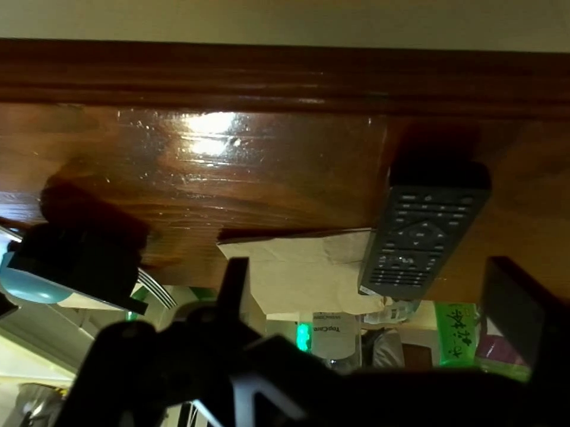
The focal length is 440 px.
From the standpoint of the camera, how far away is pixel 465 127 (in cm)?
22.9

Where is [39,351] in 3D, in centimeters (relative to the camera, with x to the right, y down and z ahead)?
(-78.9, 44.4, 140.2)

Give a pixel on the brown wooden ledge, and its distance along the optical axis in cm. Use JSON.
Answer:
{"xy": [285, 196], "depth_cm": 29.6}

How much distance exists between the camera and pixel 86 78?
0.233 m

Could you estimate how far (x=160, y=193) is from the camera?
30.7 cm

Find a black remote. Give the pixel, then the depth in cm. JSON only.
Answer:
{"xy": [409, 243], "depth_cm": 28.3}

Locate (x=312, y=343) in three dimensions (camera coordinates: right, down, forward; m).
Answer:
(0.042, 0.198, 0.660)

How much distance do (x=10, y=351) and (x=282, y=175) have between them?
151.8 centimetres

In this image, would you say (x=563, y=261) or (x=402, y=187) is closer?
(x=402, y=187)

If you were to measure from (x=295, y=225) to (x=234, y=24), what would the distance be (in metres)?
0.152

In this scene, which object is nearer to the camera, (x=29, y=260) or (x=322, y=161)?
(x=322, y=161)

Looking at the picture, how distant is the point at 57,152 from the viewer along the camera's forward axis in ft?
0.896

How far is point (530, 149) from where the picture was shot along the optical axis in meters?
0.239

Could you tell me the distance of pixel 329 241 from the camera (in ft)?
1.106

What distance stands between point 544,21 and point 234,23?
15.4cm

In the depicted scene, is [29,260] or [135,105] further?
[29,260]

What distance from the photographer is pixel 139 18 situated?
233 millimetres

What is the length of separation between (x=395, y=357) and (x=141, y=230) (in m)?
1.952

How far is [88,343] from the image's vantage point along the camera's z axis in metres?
1.708
